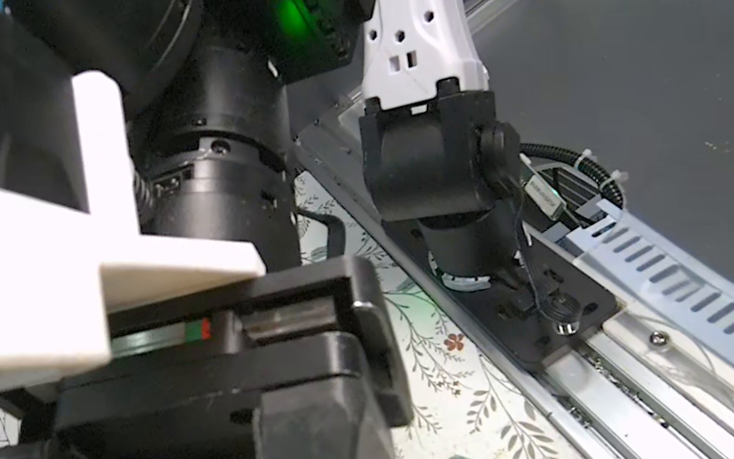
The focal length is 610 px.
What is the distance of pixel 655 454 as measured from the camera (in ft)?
1.226

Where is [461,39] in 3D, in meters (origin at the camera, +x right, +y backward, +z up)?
(0.048, -0.389, 0.100)

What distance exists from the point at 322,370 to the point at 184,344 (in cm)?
3.2

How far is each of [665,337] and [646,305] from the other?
2.6cm

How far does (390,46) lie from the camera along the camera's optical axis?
1.277 ft

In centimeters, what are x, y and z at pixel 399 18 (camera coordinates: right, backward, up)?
(1.3, -38.4, 11.2)

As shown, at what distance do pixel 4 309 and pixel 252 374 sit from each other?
66 mm

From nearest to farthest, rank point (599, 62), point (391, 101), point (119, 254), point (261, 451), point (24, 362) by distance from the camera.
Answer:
point (24, 362) → point (119, 254) → point (261, 451) → point (391, 101) → point (599, 62)

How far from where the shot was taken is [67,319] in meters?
0.071

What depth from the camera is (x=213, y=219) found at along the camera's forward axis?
16.2cm

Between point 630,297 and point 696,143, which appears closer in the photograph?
point 630,297

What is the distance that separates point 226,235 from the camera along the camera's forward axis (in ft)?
0.525

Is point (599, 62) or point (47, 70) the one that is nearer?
point (47, 70)

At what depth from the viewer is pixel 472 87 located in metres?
0.397

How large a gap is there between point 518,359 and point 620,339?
59 millimetres

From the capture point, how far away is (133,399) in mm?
124

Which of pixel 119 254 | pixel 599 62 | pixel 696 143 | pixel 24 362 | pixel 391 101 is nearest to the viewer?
pixel 24 362

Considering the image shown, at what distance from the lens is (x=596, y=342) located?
0.428 meters

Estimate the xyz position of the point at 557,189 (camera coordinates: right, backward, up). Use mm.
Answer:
(137, -526, 25)

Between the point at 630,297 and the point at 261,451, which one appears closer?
the point at 261,451

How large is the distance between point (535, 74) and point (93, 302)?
23.83 inches

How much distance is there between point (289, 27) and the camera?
0.214 m

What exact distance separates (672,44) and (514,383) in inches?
12.63
